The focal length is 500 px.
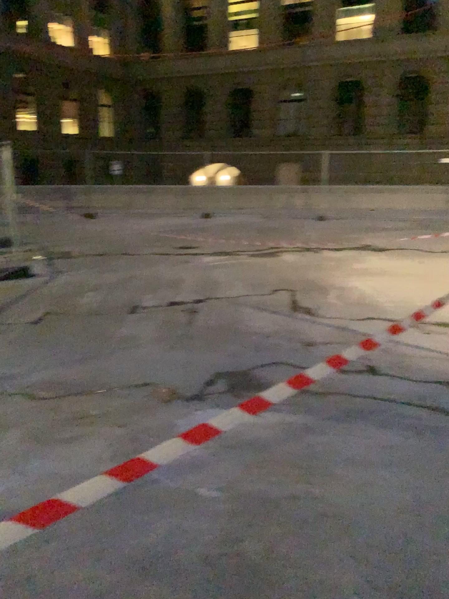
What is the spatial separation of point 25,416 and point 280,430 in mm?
1679

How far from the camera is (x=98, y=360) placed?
425 cm

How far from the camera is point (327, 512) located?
2346 millimetres

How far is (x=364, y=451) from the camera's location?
2.84 m

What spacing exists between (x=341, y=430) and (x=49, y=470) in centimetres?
172

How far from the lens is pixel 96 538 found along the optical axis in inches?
87.1

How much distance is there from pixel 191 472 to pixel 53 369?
1858 mm

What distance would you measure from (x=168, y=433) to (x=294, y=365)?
1.45 m

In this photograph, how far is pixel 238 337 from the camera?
4.75 metres

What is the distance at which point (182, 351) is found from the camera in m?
4.42

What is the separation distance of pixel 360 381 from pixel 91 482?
117 inches

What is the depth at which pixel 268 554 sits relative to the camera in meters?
2.09

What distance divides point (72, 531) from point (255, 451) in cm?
106

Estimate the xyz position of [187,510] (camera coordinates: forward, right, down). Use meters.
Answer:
(2.38, -0.17, 1.04)

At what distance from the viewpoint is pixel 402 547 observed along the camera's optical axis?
212 cm

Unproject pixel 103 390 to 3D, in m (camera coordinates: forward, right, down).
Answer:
(3.67, -0.89, 0.72)

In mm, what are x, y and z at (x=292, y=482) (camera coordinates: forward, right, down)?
(2576, 357, 980)

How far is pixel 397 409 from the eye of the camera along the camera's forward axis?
3.31 meters
